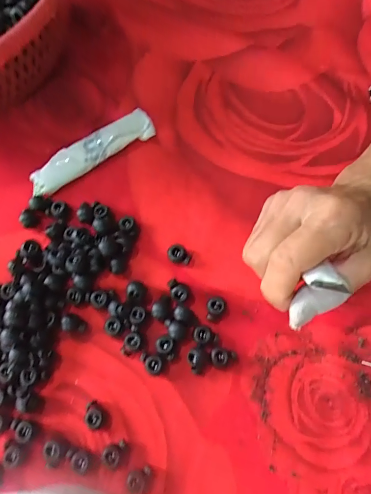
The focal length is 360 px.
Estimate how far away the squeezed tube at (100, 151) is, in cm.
31.2
